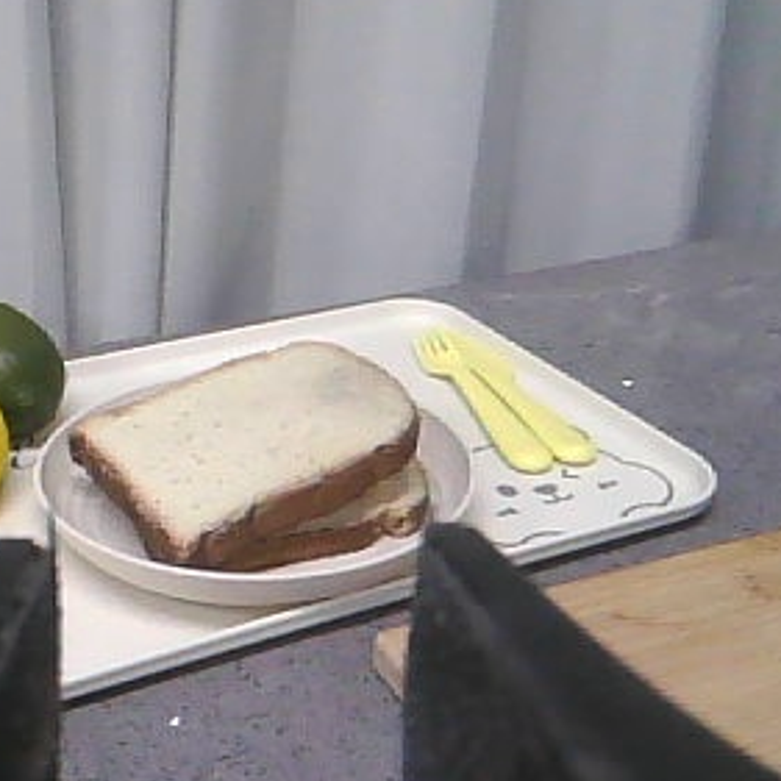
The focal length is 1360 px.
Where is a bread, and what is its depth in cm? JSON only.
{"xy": [268, 443], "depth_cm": 58.8}
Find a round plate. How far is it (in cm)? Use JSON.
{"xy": [90, 521], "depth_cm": 61.5}
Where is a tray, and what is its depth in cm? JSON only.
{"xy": [126, 632], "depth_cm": 54.8}
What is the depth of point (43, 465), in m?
0.62
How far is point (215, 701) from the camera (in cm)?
50.9
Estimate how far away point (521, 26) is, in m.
0.90
